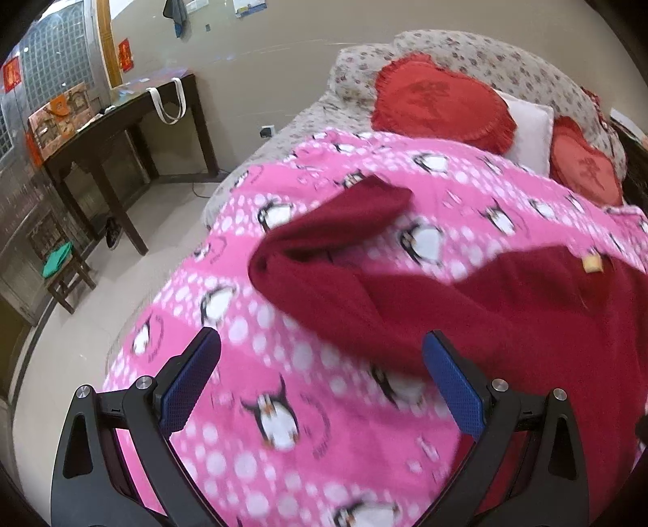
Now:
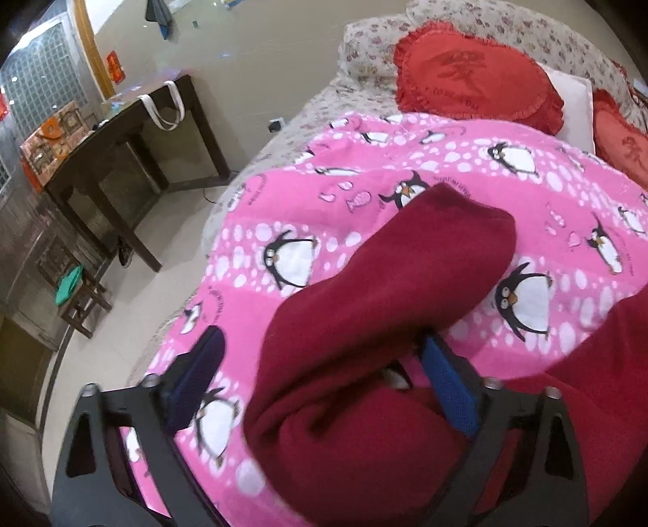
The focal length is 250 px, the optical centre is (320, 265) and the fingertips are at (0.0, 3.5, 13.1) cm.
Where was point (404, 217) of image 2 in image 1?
[346, 192]
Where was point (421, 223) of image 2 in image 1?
[353, 193]
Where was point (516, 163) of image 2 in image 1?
[432, 166]
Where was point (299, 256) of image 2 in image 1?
[282, 214]
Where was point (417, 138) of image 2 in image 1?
[372, 150]
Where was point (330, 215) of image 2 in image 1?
[303, 191]
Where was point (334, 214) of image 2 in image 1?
[305, 191]
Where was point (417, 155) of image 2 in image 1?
[367, 160]
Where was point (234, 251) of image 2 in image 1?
[237, 213]
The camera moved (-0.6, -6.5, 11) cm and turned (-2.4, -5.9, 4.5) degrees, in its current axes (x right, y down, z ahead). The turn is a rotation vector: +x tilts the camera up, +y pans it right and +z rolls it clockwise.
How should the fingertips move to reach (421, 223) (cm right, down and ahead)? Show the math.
Match in image 1: (353, 193)
Lens distortion: too large to triangulate
Depth by eye ≈ 13.7 cm
Right of the camera ≈ 5.9 cm
Down from the camera ≈ -2.5 cm
Offset = (right, down, depth) − fingertips = (5.9, -2.5, 13.7) − (0.0, 3.5, 13.1) = (5.9, -6.0, 0.6) cm
Between the fingers? no
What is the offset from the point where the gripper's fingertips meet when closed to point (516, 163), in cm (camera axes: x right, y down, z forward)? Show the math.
Match in image 1: (432, 166)
Lens distortion: too large to triangulate
Depth by eye ≈ 15.2 cm
Right of the camera ≈ 16.8 cm
Down from the camera ≈ -8.7 cm
Offset = (right, down, depth) − fingertips = (16.8, -8.7, 15.2) − (0.0, 3.5, 13.1) = (16.8, -12.2, 2.1) cm
Between the fingers? no
